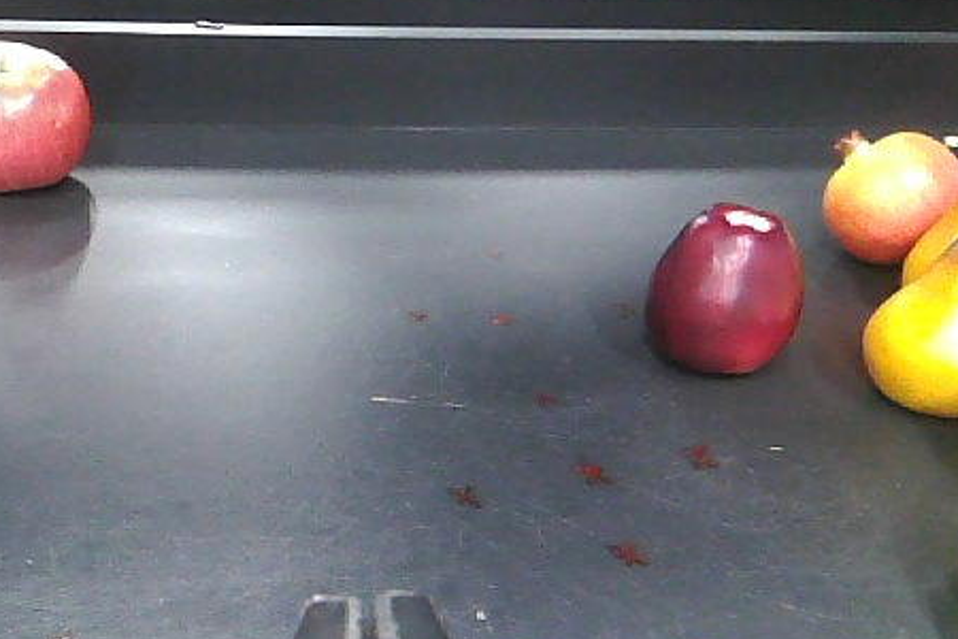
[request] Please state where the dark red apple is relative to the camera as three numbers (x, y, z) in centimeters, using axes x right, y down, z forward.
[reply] (18.4, -6.4, 52.4)
